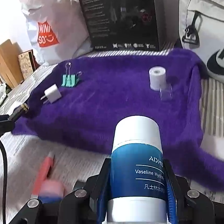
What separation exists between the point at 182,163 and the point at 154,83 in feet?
0.519

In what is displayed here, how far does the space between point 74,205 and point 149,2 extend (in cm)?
39.3

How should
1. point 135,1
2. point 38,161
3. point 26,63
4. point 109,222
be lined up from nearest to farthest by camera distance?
point 109,222 < point 38,161 < point 135,1 < point 26,63

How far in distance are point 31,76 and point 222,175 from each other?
1.967 ft

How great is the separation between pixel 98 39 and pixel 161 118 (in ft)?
1.110

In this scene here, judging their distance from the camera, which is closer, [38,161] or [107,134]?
[107,134]

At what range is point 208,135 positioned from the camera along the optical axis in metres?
0.186

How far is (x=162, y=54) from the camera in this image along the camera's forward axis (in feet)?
1.246

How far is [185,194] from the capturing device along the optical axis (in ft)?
0.230

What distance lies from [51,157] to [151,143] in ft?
0.613

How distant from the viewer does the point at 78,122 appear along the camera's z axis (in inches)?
10.57

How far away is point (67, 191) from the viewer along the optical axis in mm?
188

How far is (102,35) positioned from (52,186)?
1.330 feet

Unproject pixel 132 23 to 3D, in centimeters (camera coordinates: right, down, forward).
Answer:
(4.3, -22.8, 36.4)

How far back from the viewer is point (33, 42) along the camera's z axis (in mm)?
470

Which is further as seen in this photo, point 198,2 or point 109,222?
point 198,2

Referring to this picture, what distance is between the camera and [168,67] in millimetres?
289

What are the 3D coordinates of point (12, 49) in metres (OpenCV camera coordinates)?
(-0.624, -0.386, 0.790)

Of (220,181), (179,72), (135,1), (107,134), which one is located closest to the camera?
(220,181)

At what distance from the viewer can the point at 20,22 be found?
675mm

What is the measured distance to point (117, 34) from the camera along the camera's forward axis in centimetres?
40.9

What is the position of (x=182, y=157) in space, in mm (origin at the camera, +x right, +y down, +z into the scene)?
(71, 46, 146)

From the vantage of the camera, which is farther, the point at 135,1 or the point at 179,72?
the point at 135,1
